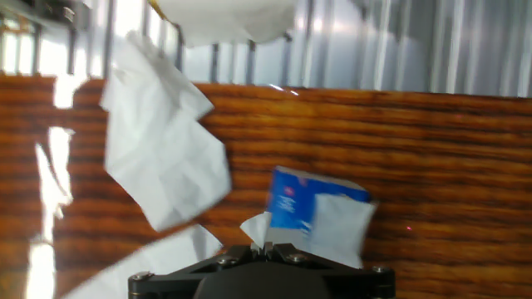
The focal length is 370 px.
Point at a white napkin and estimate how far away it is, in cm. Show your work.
Pixel: (165, 156)
Edge pixels: (110, 77), (213, 204)
Size in pixels = √((213 − 110)² + (204 − 77)²) = 164 px
Physical size ≈ 17.6 cm
Distance = focal length × physical size ÷ size in pixels = 370 × 17.6 ÷ 164 = 39.7 cm
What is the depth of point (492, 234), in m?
0.41
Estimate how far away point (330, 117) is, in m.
0.41
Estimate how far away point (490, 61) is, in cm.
41.2
